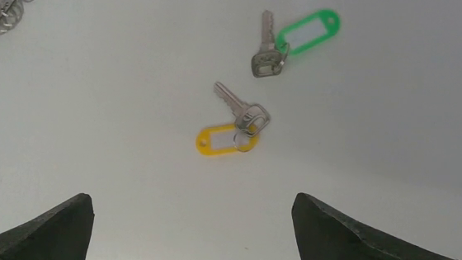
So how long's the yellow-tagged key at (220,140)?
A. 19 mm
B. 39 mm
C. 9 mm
B. 39 mm
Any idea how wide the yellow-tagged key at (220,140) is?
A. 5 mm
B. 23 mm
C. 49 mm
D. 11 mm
B. 23 mm
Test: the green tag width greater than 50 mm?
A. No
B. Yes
A. No
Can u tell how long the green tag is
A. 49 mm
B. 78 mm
A. 49 mm
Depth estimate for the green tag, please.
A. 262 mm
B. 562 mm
A. 262 mm
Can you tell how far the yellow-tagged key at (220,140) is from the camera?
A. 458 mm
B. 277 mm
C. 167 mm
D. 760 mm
B. 277 mm
